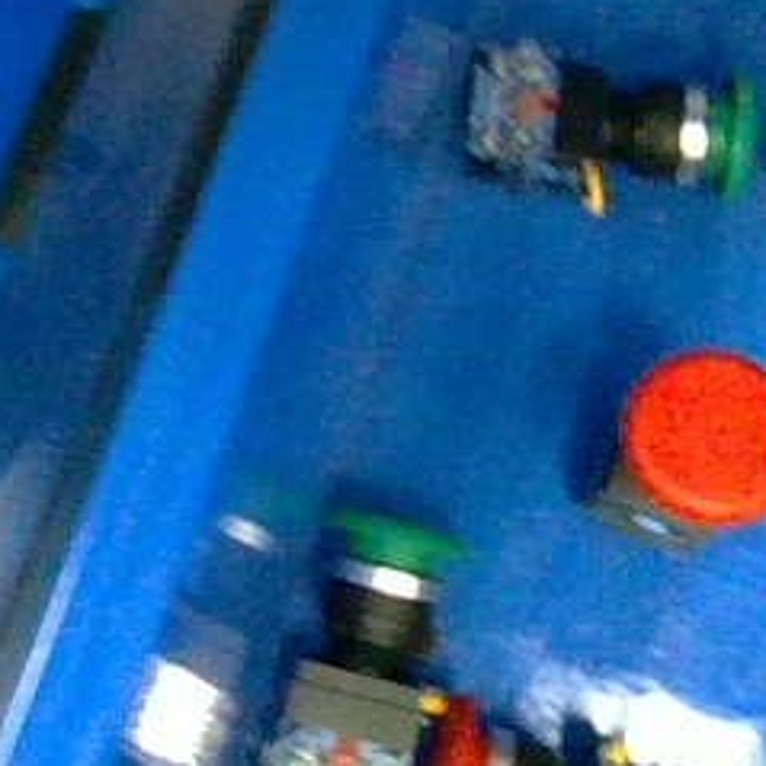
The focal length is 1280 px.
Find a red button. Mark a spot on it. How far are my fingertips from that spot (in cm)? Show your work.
Where the fingertips would meet: at (406, 505), depth: about 10.2 cm
Red button: at (703, 434), depth: about 26.2 cm
Forward = object depth - fingertip depth = 26.2 - 10.2 = 16.0 cm
Right of the fingertips: about 7.5 cm
Down from the fingertips: about 1.9 cm
Distance = sqrt(forward^2 + right^2 + down^2) = sqrt(16.0^2 + 7.5^2 + 1.9^2) = 17.8 cm
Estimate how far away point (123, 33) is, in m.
0.383
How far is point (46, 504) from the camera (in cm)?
32.7
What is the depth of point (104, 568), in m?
0.177
